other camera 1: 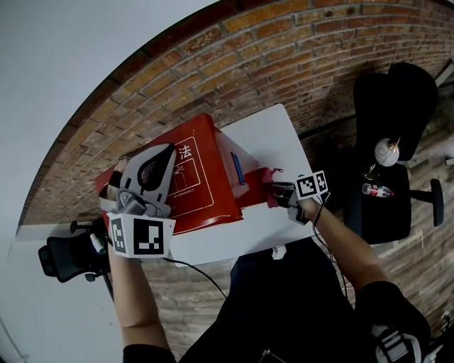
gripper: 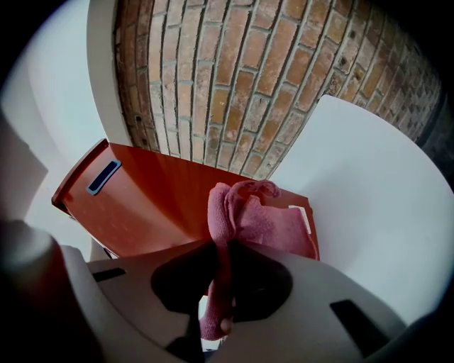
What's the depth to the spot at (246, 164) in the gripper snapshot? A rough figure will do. about 0.44 m
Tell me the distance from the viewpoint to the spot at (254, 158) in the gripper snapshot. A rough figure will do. about 0.41 m
